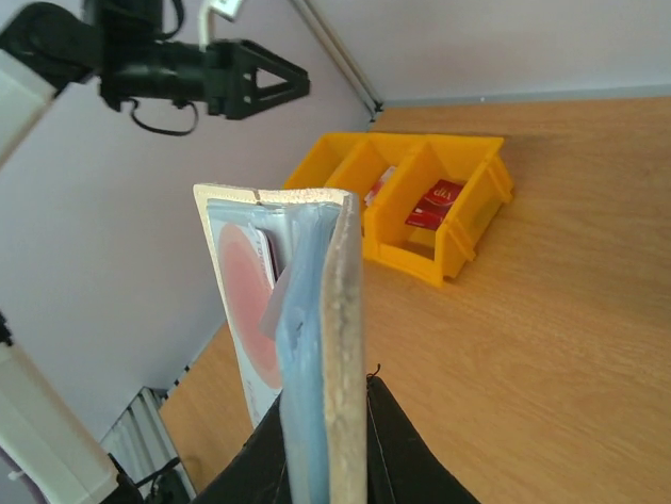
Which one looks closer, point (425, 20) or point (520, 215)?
point (520, 215)

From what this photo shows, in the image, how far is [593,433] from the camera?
13.09 inches

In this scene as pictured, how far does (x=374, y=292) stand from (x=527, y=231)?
20.4 centimetres

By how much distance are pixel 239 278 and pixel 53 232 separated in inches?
24.28

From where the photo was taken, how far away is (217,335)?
2.385 ft

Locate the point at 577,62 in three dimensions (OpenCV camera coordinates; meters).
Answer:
(0.308, -0.241, 0.527)

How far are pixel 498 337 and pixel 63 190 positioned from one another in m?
0.625

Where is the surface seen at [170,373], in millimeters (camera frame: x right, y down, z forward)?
(-309, 228, 782)

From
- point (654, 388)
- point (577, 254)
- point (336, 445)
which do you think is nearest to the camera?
point (336, 445)

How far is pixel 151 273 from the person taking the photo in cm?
71.6

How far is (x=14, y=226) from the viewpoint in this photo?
587 millimetres

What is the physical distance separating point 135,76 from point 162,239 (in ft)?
1.202

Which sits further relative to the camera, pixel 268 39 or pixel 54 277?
pixel 268 39

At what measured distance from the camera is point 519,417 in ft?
1.219

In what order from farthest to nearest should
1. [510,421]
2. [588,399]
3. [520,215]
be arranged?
[520,215]
[510,421]
[588,399]

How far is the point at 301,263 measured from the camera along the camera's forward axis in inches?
3.31

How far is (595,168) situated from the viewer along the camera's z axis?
18.45 inches

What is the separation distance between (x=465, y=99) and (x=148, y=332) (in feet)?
2.225

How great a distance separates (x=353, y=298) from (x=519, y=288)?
417mm

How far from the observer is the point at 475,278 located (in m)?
0.481

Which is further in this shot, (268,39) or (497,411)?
(268,39)

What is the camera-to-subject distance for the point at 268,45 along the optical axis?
74.1 cm

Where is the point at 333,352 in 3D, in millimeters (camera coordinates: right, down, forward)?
(0, 16, 69)
